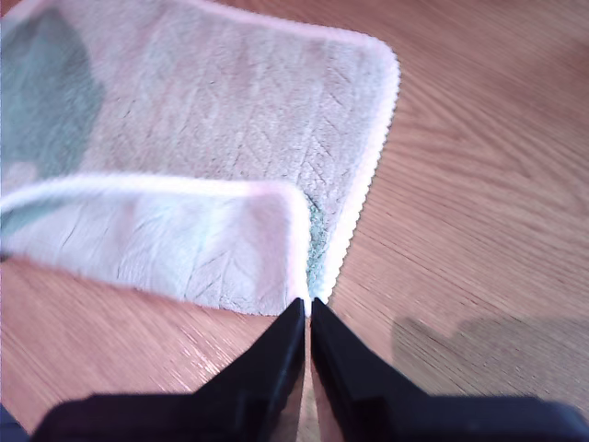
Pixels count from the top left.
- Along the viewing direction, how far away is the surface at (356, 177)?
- 0.252 meters
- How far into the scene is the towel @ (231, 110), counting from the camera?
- 0.275 meters
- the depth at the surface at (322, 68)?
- 0.280 meters
